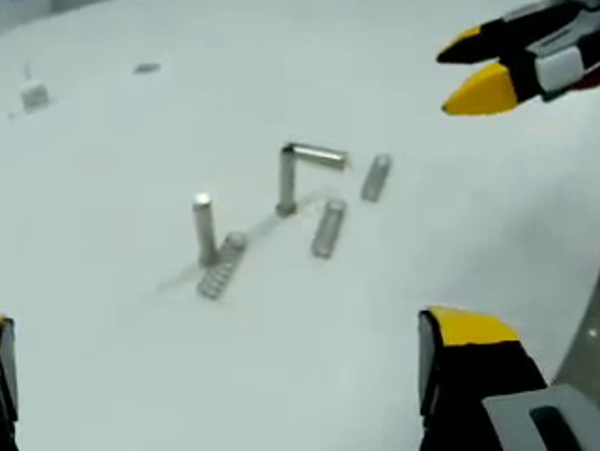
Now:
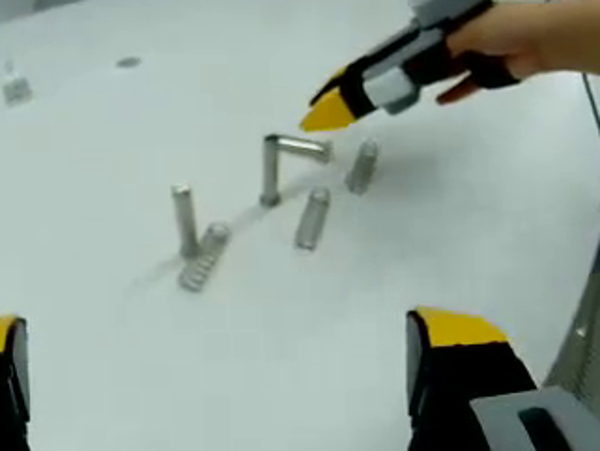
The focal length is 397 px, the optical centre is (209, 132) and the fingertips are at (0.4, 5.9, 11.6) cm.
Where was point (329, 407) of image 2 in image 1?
[342, 409]
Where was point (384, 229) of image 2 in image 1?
[398, 236]
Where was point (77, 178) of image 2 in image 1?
[96, 187]
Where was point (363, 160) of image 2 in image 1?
[377, 169]
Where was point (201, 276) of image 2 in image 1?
[219, 284]
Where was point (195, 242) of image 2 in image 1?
[214, 251]
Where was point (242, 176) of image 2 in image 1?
[258, 186]
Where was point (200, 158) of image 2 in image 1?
[216, 165]
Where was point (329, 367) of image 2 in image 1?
[343, 372]
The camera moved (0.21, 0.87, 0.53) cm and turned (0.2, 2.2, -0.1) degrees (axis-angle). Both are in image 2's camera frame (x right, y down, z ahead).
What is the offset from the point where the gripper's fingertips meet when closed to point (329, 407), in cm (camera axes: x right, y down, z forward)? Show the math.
Same point in image 1: (342, 409)
Lens distortion: too large to triangulate
Estimated depth ≈ 16.2 cm
Right of the camera ≈ 6.2 cm
Down from the camera ≈ 14.1 cm
From the fingertips = (right, down, depth) − fingertips = (6.2, 14.1, 16.2) − (0.4, 5.9, 11.6) = (5.8, 8.2, 4.6) cm
Between the fingers? no
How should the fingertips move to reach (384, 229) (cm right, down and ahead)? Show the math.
Same point in image 1: (398, 236)
Lens distortion: too large to triangulate
Estimated depth ≈ 26.5 cm
Right of the camera ≈ 12.8 cm
Down from the camera ≈ 7.1 cm
From the fingertips = (right, down, depth) − fingertips = (12.8, 7.1, 26.5) − (0.4, 5.9, 11.6) = (12.4, 1.2, 14.9) cm
Between the fingers? no
